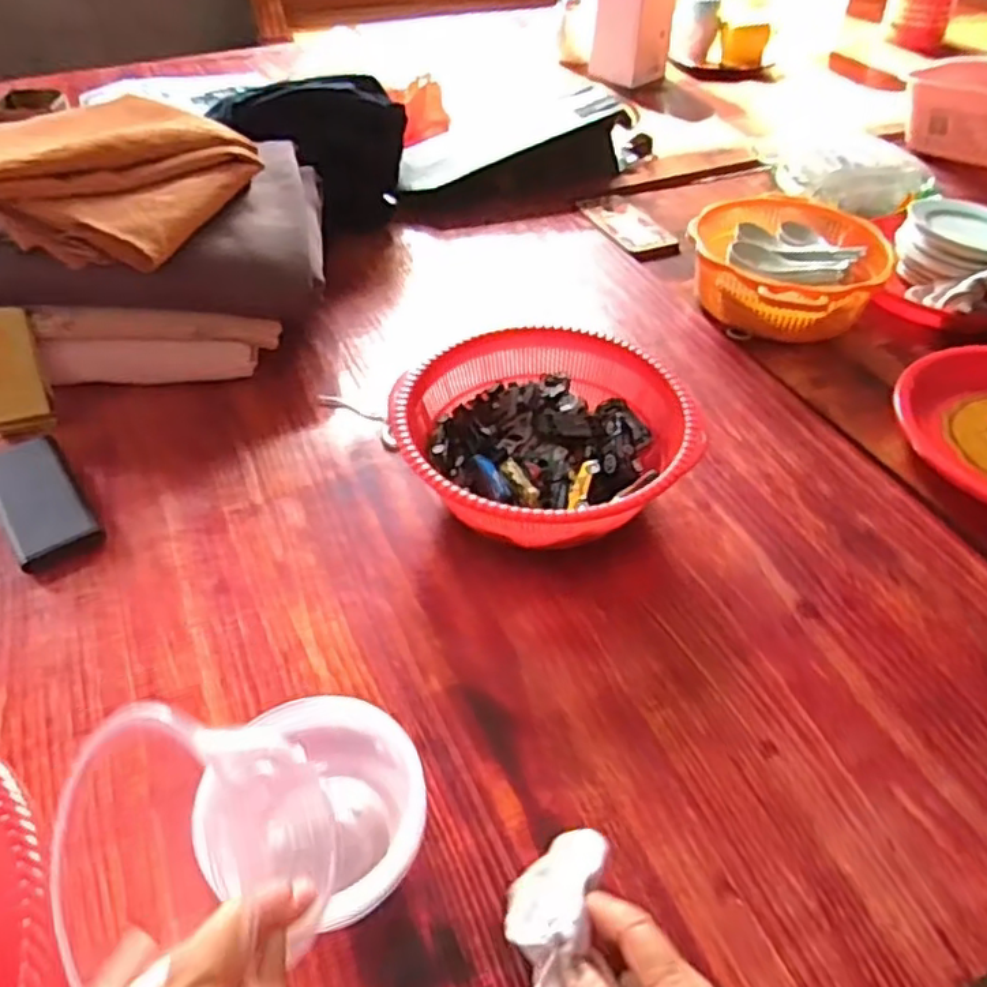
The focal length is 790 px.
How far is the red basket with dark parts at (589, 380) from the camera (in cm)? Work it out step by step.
Edges: (389, 432), (705, 434)
True span ≈ 26.5 cm
Span in pixels = √((705 − 389)² + (434 − 432)²) = 316 px
Distance = focal length × true span ÷ span in pixels = 790 × 26.5 ÷ 316 = 66.2 cm
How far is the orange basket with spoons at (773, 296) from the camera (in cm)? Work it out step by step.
Edges: (693, 268), (894, 268)
True span ≈ 22.1 cm
Span in pixels = 894 − 693 = 201 px
Distance = focal length × true span ÷ span in pixels = 790 × 22.1 ÷ 201 = 86.9 cm
